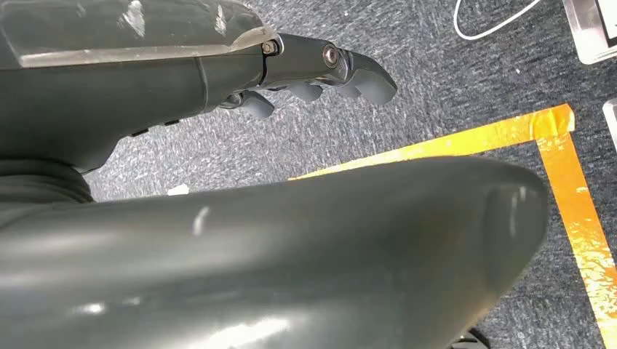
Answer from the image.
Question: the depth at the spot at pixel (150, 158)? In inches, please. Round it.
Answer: 51 inches

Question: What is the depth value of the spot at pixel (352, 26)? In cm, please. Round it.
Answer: 68 centimeters

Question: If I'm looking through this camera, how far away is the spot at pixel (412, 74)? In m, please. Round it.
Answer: 0.61 meters

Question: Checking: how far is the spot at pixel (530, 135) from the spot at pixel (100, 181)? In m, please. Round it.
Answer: 1.84 meters

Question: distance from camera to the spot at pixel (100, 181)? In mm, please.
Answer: 1629 millimeters

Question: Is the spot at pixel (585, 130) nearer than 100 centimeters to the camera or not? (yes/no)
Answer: yes

